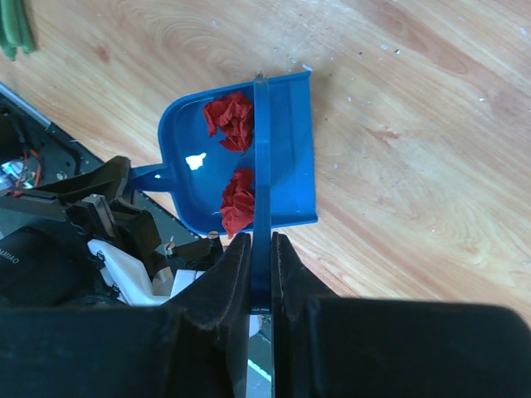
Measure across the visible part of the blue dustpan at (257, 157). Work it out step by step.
Physical span ≈ 10.7 cm
Edge pixels: (163, 162), (312, 155)
Span in pixels = √((312 - 163)² + (162 - 155)²) = 149 px
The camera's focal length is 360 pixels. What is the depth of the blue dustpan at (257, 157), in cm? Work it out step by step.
Depth = focal length × physical span / span in pixels = 360 × 10.7 / 149 = 25.9 cm
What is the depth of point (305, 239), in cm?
32.9
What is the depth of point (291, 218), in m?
0.266
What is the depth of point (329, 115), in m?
0.267
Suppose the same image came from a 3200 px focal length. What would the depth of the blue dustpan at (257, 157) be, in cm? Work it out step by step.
Depth = focal length × physical span / span in pixels = 3200 × 10.7 / 149 = 229.8 cm
